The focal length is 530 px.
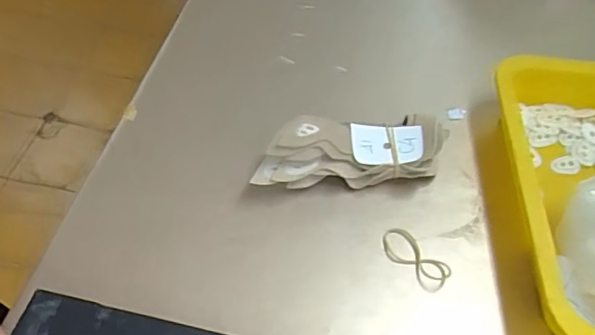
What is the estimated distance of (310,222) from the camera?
381 mm

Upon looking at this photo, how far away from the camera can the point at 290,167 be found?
38.1cm

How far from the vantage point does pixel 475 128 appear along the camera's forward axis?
1.475 feet

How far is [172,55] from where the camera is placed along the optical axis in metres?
0.492

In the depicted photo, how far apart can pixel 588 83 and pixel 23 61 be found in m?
1.517

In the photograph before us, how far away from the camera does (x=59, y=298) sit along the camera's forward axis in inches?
12.24

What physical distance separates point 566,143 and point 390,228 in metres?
0.176

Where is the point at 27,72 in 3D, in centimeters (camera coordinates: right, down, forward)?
(-76.5, -26.9, 149.9)

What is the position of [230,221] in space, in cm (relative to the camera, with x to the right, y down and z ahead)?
(-4.7, 3.8, 37.6)

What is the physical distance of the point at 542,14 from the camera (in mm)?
565

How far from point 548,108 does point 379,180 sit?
0.573ft

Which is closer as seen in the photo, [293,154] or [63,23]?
[293,154]

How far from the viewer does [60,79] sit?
4.866 feet

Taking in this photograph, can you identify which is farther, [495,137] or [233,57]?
[233,57]

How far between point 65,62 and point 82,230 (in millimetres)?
1287

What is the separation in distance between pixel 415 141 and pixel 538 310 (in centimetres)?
14.0

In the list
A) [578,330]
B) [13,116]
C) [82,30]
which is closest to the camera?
[578,330]

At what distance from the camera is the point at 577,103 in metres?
0.450

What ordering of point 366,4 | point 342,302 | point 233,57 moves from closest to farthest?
point 342,302, point 233,57, point 366,4

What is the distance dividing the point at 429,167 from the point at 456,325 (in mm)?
114

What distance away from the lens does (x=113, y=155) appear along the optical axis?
1.380 ft

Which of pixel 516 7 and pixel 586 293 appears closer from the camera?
pixel 586 293

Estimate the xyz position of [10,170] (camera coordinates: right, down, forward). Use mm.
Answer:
(-711, 7, 1311)
